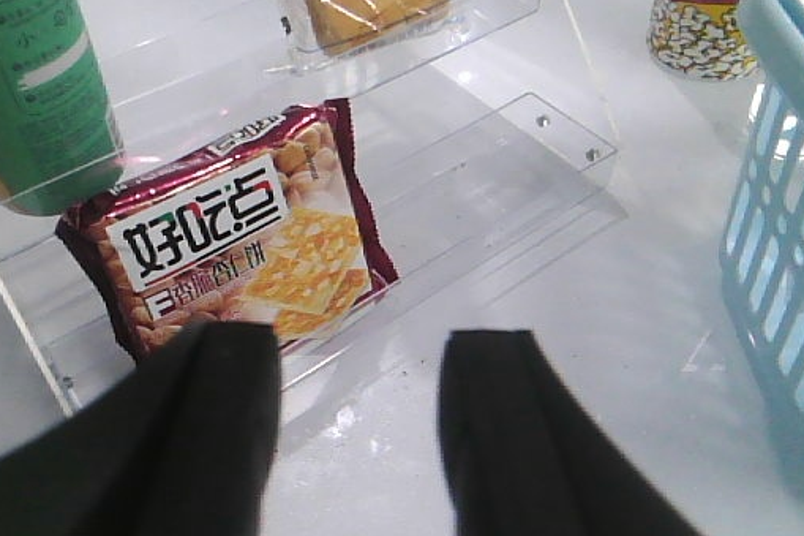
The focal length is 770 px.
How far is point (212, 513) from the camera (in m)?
0.077
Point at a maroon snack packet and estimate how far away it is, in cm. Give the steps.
Position in the image: (253, 226)
Edge pixels: (109, 314), (364, 193)
Apparent size = √((364 − 109)² + (314 − 193)²) = 282 px
True size ≈ 13.8 cm
Depth = focal length × true size / apparent size = 770 × 13.8 / 282 = 37.7 cm
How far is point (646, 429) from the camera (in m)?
0.390
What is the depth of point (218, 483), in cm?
8.1
